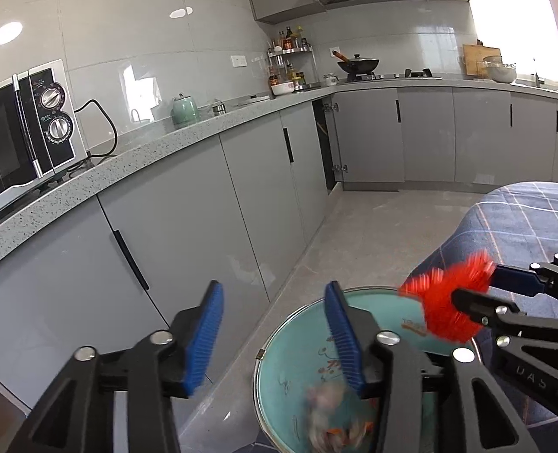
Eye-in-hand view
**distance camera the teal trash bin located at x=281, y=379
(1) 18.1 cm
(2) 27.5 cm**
2

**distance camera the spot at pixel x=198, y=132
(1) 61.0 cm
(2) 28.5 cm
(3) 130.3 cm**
1

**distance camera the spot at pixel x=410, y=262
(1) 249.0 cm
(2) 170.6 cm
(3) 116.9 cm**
3

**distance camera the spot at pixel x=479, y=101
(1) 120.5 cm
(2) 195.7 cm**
1

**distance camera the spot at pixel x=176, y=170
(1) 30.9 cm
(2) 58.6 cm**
2

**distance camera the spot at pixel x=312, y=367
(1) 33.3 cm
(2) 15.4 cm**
1

